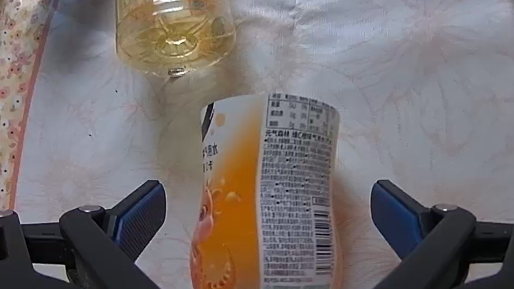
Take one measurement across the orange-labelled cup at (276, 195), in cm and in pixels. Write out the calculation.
Real span ≈ 4.8 cm
Edge pixels: (201, 196), (332, 195)
Span in pixels = √((332 - 201)² + (196 - 195)²) = 131 px
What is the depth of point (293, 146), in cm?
13.9
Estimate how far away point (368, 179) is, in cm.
18.0
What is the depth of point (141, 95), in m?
0.217
